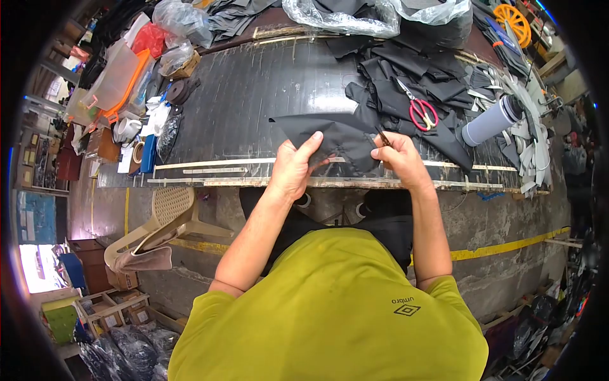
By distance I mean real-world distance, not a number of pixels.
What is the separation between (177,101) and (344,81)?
0.627 metres

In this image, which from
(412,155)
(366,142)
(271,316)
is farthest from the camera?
(366,142)

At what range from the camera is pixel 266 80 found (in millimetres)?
567

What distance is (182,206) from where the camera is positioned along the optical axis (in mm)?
912

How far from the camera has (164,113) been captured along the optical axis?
59.8 cm

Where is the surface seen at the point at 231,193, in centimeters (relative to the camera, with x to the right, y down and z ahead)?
(-58.4, -1.8, 140.1)

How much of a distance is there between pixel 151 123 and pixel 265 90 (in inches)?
21.49

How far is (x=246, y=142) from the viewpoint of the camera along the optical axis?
542mm

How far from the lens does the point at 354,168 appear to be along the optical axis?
335 mm

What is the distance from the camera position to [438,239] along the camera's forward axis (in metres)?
0.323

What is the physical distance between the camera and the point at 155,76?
55.9 cm

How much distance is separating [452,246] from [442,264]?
1.139 metres

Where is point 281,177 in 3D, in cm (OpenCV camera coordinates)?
(-4.5, -3.0, 31.9)

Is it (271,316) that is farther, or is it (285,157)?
(285,157)

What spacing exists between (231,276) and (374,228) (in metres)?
0.424

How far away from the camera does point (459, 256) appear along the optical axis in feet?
3.536

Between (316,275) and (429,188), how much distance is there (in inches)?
9.62

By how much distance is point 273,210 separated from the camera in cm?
33.6

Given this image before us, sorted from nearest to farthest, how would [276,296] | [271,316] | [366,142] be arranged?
[271,316]
[276,296]
[366,142]

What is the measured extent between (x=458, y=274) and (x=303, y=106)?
1542mm

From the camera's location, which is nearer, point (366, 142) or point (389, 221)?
point (366, 142)

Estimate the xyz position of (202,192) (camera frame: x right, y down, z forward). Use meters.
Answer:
(-0.862, -0.027, 1.420)

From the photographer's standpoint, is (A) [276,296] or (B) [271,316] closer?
(B) [271,316]
